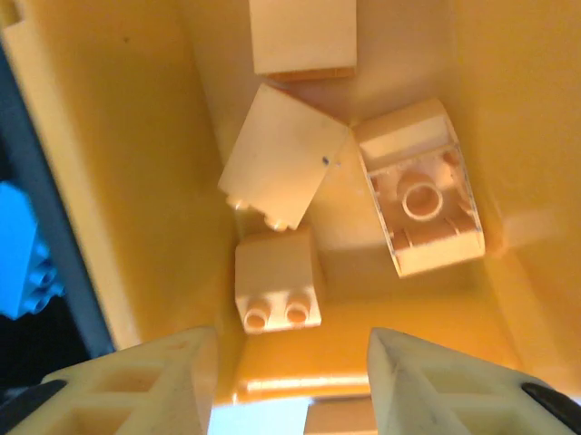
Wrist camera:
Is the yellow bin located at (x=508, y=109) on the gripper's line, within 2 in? no
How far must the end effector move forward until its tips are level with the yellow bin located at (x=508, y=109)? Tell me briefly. 1.3 in.
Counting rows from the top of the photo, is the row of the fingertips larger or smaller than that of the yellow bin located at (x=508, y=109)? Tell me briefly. The row number is larger for the fingertips.
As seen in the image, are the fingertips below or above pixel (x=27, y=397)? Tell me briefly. The fingertips appear above pixel (x=27, y=397) in the image.
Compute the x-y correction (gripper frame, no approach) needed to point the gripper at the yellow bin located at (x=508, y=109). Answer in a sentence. It's 2.3 in to the right and 2.2 in up.
